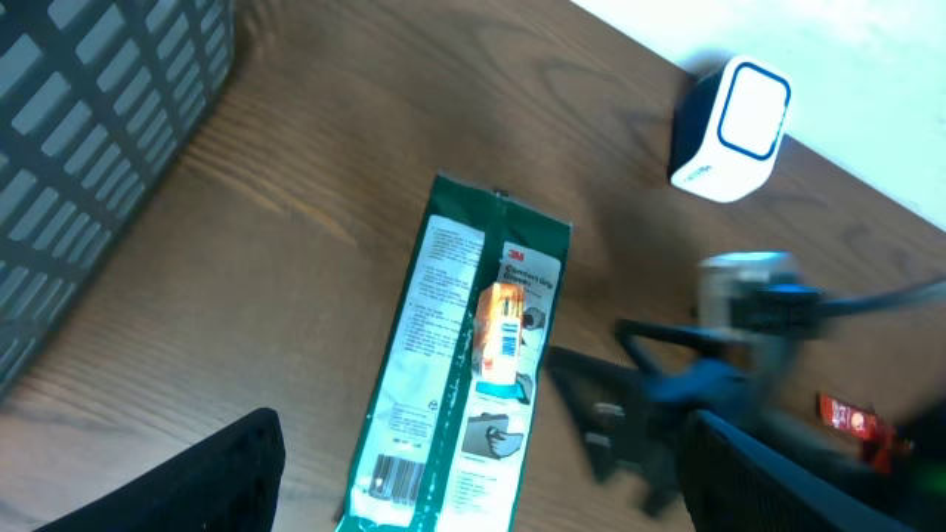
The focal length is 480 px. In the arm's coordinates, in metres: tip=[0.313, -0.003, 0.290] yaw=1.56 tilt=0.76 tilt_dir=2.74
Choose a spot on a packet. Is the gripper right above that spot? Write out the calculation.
Packet: at (435, 475)
Where the gripper would land: (341, 394)
Gap right in the image ≈ 0.073 m
Gap up in the image ≈ -0.060 m
Image right, in the arm's axes = (cos(yaw), sin(yaw)) = (cos(1.56), sin(1.56)) = (0.011, 1.000)
Image up, in the arm's axes = (-sin(yaw), cos(yaw)) = (-1.000, 0.011)
Move = gap right × image right + gap up × image up = 0.073 × (0.011, 1.000) + (-0.060) × (-1.000, 0.011) = (0.061, 0.072) m
Target = tip + move = (0.313, -0.003) + (0.061, 0.072) = (0.374, 0.069) m
Distance to move = √(0.061² + 0.072²) = 0.094 m
Lined up (within 0.02 m)? 0.094 ≥ 0.02, so no
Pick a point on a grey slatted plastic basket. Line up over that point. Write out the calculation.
Grey slatted plastic basket: at (116, 65)
Where the gripper would land: (341, 394)
Gap right in the image ≈ -0.122 m
Gap up in the image ≈ 0.144 m
Image right, in the arm's axes = (cos(yaw), sin(yaw)) = (cos(1.56), sin(1.56)) = (0.011, 1.000)
Image up, in the arm's axes = (-sin(yaw), cos(yaw)) = (-1.000, 0.011)
Move = gap right × image right + gap up × image up = -0.122 × (0.011, 1.000) + 0.144 × (-1.000, 0.011) = (-0.145, -0.120) m
Target = tip + move = (0.313, -0.003) + (-0.145, -0.120) = (0.168, -0.123) m
Distance to move = √((-0.145)² + (-0.120)²) = 0.188 m
Lined up to begin with (within 0.02 m)? 0.188 ≥ 0.02, so no
